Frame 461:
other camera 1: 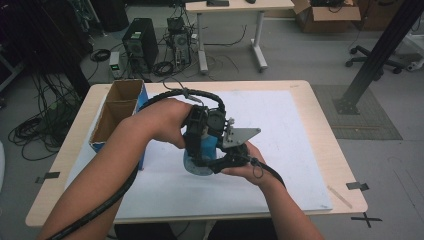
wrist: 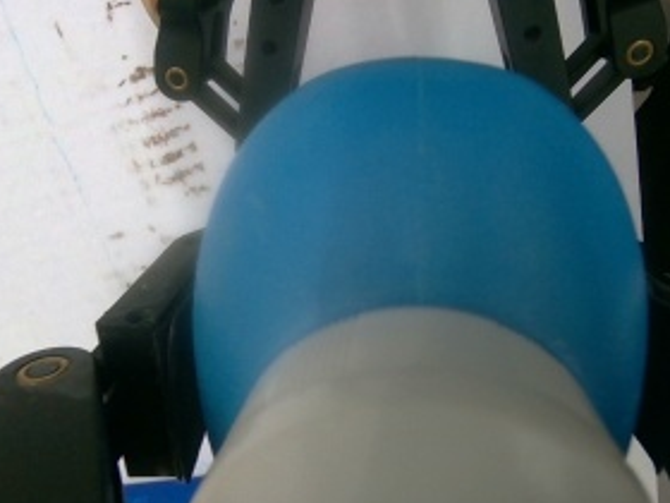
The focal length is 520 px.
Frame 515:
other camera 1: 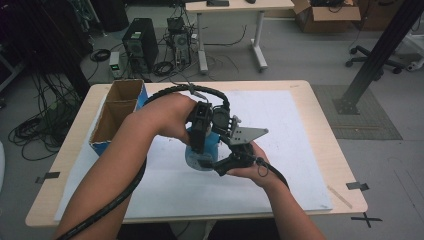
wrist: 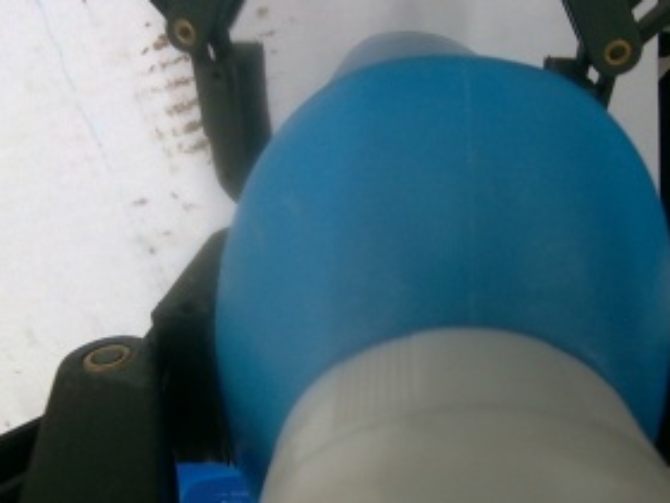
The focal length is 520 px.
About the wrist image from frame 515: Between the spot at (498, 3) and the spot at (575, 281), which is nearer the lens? The spot at (575, 281).
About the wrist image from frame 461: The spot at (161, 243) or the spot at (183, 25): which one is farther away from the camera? The spot at (161, 243).
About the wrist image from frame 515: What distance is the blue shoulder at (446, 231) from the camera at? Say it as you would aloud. Seven centimetres.
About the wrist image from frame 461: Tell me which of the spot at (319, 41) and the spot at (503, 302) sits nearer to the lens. The spot at (503, 302).
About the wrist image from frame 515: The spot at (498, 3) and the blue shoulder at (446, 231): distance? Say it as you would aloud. Twenty-two centimetres.
